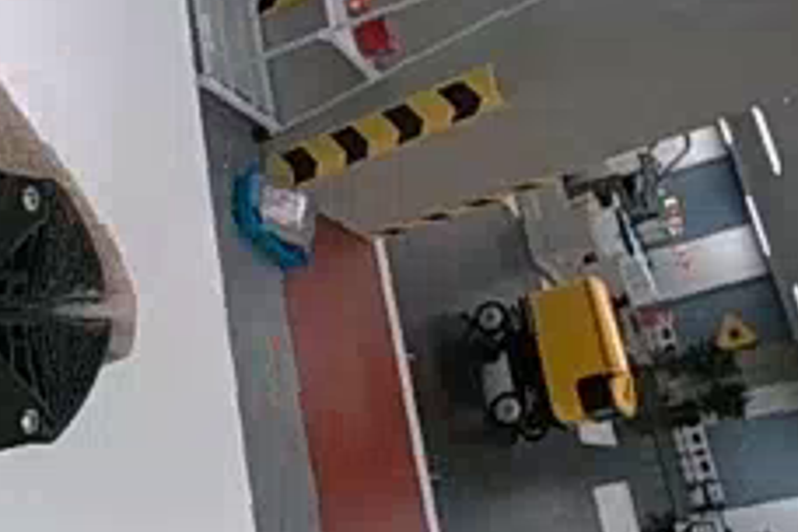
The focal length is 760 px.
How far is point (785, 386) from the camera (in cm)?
1317.1
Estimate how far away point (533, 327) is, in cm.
424.3
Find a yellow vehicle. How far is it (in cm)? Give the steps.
Position in the image: (554, 369)
Edge pixels: (535, 291), (569, 426)
Size in the image = √((569 − 535)² + (426 − 291)²) = 139 px
Actual size ≈ 75.1 cm
Depth = focal length × actual size ÷ size in the image = 760 × 75.1 ÷ 139 = 410.6 cm
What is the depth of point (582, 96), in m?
2.31
